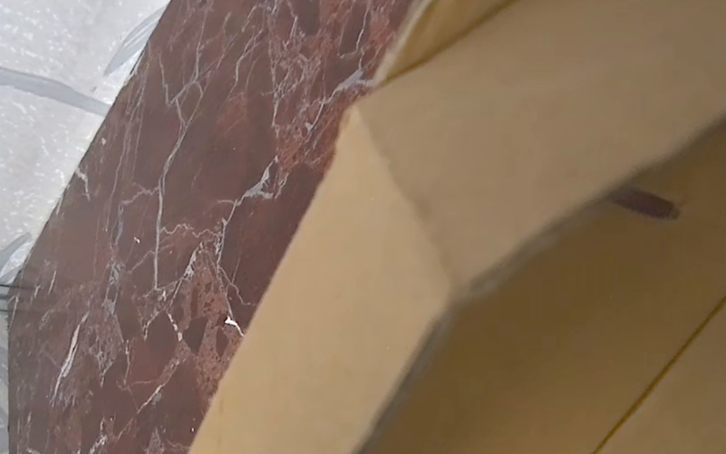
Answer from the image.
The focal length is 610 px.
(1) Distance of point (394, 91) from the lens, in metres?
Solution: 0.075 metres
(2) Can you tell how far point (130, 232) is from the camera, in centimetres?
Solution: 49.4 centimetres
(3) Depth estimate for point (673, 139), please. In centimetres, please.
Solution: 6.3 centimetres
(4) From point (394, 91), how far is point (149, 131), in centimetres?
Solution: 46.2 centimetres
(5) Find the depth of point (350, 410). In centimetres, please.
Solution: 6.8 centimetres
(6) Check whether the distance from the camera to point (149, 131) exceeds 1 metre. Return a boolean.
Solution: false
